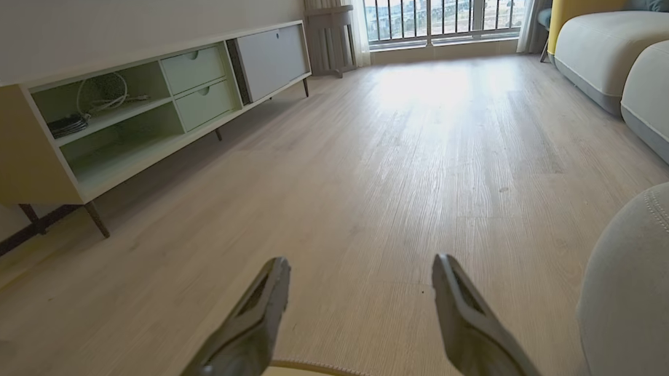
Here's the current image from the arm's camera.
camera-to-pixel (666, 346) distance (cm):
29
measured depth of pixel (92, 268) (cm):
111
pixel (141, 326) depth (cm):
84
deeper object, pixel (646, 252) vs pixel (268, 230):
pixel (268, 230)
